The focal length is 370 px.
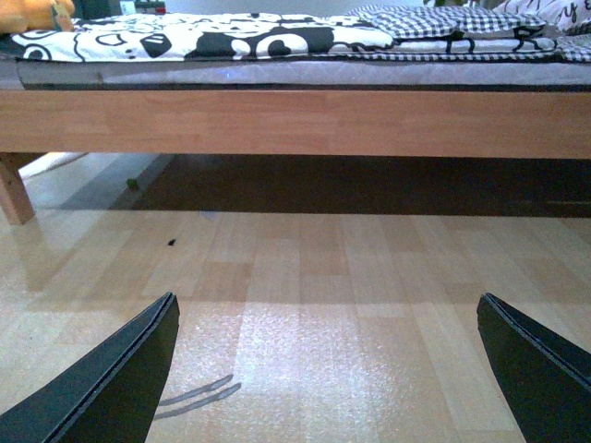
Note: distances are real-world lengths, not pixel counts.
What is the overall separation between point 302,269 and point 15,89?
85.0 cm

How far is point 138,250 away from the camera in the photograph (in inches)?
41.21

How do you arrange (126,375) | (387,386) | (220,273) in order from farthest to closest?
(220,273)
(387,386)
(126,375)

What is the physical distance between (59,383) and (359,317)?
0.803 m

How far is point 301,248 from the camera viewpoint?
105.1cm

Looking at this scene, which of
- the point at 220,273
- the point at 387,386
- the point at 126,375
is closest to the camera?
the point at 126,375

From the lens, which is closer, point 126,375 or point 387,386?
point 126,375

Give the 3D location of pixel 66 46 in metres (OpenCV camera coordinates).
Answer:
(-0.573, -0.448, 0.908)

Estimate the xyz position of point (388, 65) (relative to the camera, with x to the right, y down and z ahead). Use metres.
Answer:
(0.224, -0.388, 0.888)

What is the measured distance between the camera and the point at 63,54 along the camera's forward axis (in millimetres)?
908

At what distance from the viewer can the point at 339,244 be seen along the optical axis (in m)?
1.066

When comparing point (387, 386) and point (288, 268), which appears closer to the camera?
point (387, 386)

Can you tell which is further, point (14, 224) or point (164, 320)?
point (14, 224)

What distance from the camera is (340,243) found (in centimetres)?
107.1

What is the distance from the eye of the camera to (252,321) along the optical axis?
0.822 meters

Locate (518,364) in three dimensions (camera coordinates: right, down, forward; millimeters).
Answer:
(53, 33, 86)

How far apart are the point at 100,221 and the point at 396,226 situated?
0.944 m

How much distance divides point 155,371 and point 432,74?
3.203 feet

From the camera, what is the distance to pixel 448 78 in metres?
0.894

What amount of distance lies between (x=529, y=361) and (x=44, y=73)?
1161mm

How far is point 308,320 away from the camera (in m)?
0.822

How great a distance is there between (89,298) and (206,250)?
31.3 centimetres

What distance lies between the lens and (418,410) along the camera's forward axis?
0.627 meters
